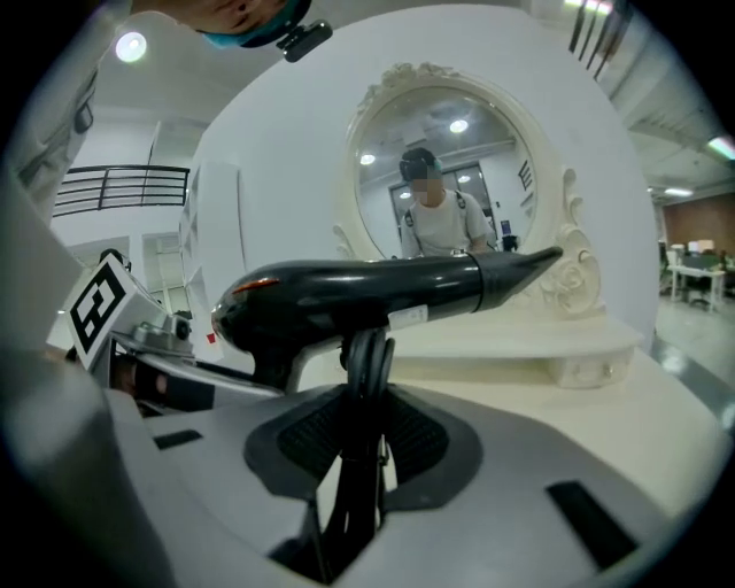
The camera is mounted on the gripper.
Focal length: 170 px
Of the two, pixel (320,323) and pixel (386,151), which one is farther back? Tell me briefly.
Probably pixel (386,151).
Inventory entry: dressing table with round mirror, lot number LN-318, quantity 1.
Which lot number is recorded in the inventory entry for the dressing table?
Lot number LN-318.
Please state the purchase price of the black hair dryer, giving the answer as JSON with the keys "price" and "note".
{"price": null, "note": "The purchase price cannot be determined from the photo."}
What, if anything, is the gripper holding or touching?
The gripper is holding a black hair dryer.
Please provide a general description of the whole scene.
The photo is a wide-angle view of a bright indoor space, with a cream-coloured dressing table and an ornate round mirror in front of a white wall. A black hair dryer appears in the foreground, and a person in a white top is reflected in the mirror. An office-like area with desks is visible in the background on the right.
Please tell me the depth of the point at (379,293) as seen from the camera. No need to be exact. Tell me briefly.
I'd say 11 cm.
